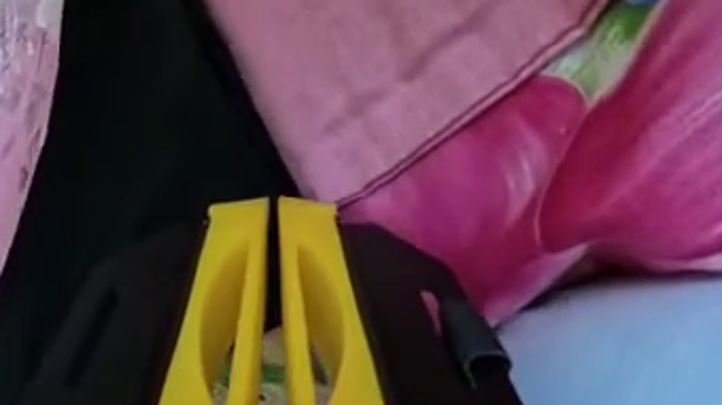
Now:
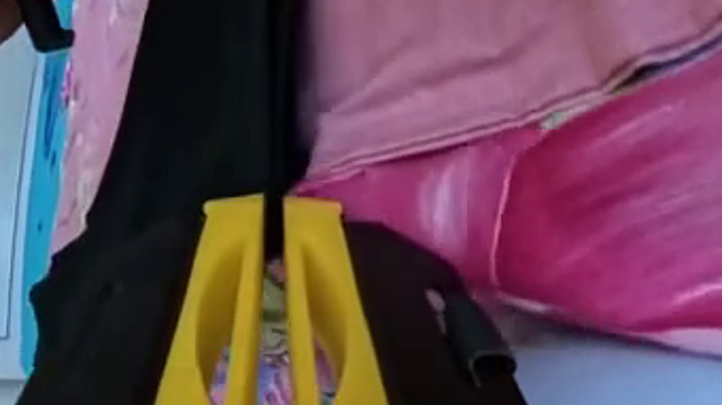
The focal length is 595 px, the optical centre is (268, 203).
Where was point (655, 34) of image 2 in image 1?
out of view
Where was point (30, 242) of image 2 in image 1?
out of view
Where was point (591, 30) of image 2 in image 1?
out of view
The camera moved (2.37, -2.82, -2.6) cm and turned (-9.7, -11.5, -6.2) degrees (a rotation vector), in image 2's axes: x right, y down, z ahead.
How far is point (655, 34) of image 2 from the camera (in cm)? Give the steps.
Same point in image 1: out of view, so can't triangulate
Depth by eye ≈ 12.2 cm
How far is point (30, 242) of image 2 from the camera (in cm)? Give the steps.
Same point in image 1: out of view, so can't triangulate
Depth by eye ≈ 175.3 cm
